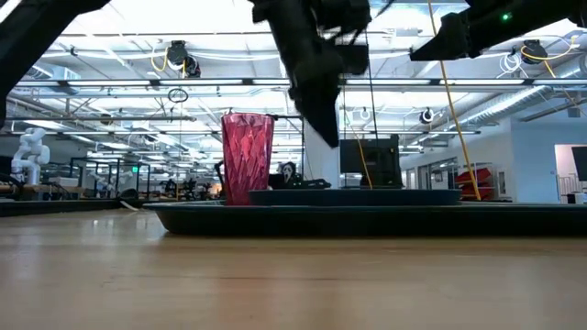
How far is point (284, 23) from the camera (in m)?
0.39
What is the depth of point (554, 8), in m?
0.36
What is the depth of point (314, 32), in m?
0.39
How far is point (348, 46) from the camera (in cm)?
38.4
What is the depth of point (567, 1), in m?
0.35
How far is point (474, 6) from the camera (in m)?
0.41
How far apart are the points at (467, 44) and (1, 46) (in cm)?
58.1
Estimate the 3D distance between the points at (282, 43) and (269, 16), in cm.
4.4
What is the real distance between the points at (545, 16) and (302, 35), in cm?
30.3
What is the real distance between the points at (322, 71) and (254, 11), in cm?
15.3
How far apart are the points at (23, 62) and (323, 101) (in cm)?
39.9
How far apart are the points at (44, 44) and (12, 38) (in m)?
0.04
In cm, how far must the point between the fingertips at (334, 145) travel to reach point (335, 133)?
2.0
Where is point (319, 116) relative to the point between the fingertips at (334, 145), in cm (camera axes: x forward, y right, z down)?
-1.8, -2.2, -3.6
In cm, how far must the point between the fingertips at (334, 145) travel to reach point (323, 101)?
6.1
